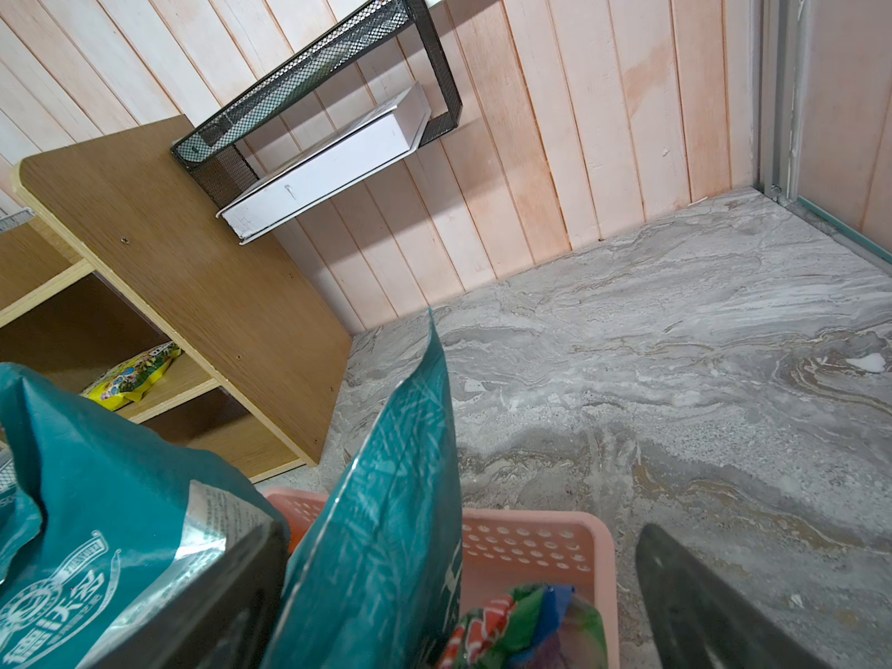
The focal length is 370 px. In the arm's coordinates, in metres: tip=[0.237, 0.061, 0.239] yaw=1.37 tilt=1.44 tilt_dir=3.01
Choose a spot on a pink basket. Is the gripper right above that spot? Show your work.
Pink basket: pixel (520, 547)
Going straight down, the gripper lands at: (553, 646)
Offset right in the picture ≈ -0.043 m
Offset up in the picture ≈ 0.091 m
Picture right, in the arm's axes = (cos(yaw), sin(yaw)) = (cos(1.37), sin(1.37)) = (0.199, 0.980)
Picture up, in the arm's axes = (-sin(yaw), cos(yaw)) = (-0.980, 0.199)
Move = offset right · picture right + offset up · picture up = -0.043 · (0.199, 0.980) + 0.091 · (-0.980, 0.199) = (-0.098, -0.024) m
New position = tip + move = (0.237, 0.061) + (-0.098, -0.024) = (0.139, 0.037) m
Distance to move = √((-0.098)² + (-0.024)²) = 0.101 m
Lined up (within 0.02 m)? 0.101 ≥ 0.02, so no
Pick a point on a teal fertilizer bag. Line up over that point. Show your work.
Teal fertilizer bag: pixel (74, 553)
Going straight down, the gripper lands at: (553, 646)
Offset right in the picture ≈ -0.222 m
Offset up in the picture ≈ 0.045 m
Picture right, in the arm's axes = (cos(yaw), sin(yaw)) = (cos(1.37), sin(1.37)) = (0.199, 0.980)
Picture up, in the arm's axes = (-sin(yaw), cos(yaw)) = (-0.980, 0.199)
Move = offset right · picture right + offset up · picture up = -0.222 · (0.199, 0.980) + 0.045 · (-0.980, 0.199) = (-0.088, -0.209) m
New position = tip + move = (0.237, 0.061) + (-0.088, -0.209) = (0.149, -0.148) m
Distance to move = √((-0.088)² + (-0.209)²) = 0.227 m
Lined up before the move (within 0.02 m)? 0.227 ≥ 0.02, so no
